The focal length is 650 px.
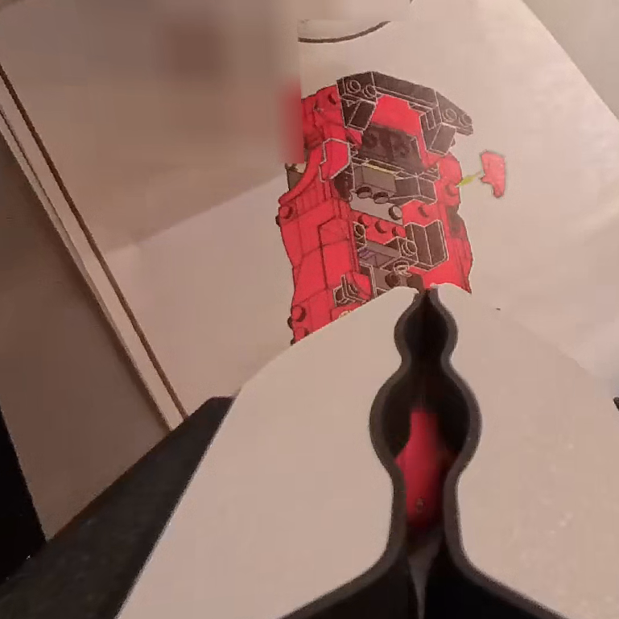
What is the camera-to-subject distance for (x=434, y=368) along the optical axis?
122 mm

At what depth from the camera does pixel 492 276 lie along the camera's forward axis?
0.143m

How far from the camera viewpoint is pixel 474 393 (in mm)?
93

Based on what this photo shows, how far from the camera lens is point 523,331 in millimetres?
106

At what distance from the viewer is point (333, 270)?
0.152 m

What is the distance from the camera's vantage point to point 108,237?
0.171 meters

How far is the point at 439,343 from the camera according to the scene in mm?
114
